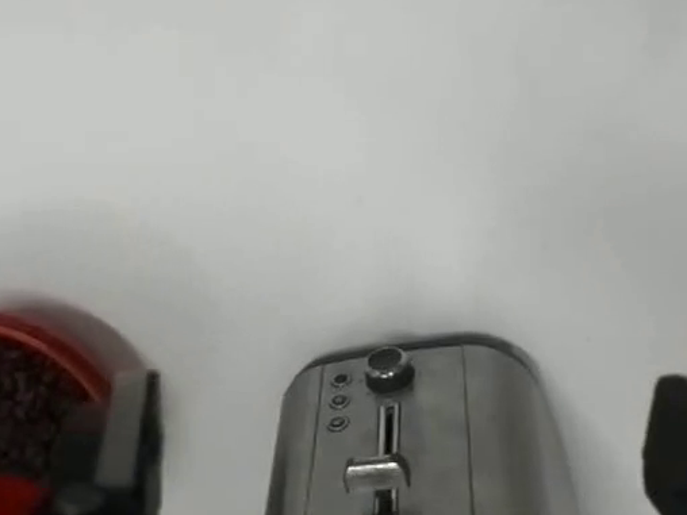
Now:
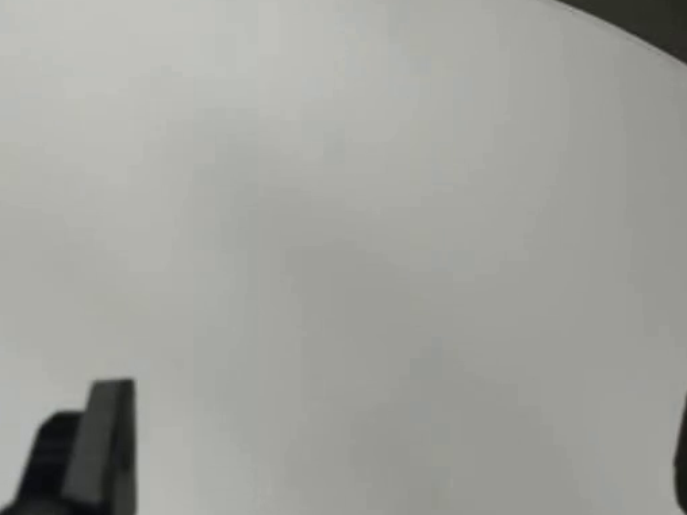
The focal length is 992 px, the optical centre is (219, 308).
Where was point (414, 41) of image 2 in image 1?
out of view
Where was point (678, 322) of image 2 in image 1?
out of view
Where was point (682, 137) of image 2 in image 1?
out of view
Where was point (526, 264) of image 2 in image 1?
out of view
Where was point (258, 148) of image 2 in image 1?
out of view
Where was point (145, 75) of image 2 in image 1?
out of view
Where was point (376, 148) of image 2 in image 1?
out of view
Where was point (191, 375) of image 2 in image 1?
out of view
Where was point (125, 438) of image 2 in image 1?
on the gripper
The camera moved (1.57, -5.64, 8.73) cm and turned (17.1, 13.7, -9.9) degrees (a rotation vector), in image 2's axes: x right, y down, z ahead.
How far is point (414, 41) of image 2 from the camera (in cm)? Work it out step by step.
Match in image 1: out of view, so can't triangulate
Depth by eye: about 40.2 cm
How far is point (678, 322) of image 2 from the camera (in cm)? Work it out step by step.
Match in image 1: out of view, so can't triangulate
Depth by eye: about 41.7 cm
